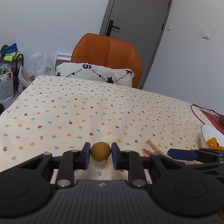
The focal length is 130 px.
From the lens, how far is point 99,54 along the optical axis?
774mm

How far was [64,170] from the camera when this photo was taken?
6.9cm

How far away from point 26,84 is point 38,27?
790 mm

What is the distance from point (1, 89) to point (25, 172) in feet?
5.507

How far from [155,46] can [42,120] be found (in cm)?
197.2

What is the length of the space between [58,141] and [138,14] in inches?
74.31

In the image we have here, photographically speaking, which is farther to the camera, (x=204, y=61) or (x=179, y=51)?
(x=179, y=51)

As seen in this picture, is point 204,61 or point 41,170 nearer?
point 41,170

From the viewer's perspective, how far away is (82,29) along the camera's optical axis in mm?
1393

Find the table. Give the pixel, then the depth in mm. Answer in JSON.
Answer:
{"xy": [86, 106], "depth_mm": 279}

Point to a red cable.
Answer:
(191, 109)

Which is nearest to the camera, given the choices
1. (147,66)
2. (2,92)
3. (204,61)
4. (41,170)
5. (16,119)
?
(41,170)

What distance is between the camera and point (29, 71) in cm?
149.7

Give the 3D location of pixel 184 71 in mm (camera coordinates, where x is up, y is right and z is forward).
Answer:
(451, 818, 1213)

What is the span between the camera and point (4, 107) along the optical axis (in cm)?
111.9

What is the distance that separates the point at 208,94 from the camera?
0.913 m

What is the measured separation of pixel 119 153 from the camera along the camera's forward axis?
0.375 ft

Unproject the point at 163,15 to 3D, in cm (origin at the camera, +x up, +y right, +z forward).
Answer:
(143.7, 80.3, 140.3)

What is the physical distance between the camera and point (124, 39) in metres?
1.564
